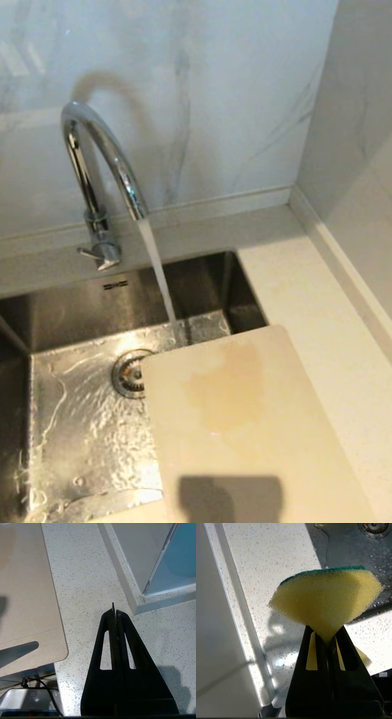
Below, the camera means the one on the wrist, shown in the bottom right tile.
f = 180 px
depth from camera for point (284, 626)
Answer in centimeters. It's roughly 31.7 cm from the lens.
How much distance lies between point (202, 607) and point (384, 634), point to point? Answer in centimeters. Roughly 27.7 cm in a straight line.
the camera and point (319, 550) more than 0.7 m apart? No
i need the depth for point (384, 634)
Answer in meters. Close to 0.293 m.
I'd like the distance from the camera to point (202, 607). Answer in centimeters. Its depth is about 21.9 cm.
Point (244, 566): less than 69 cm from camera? Yes
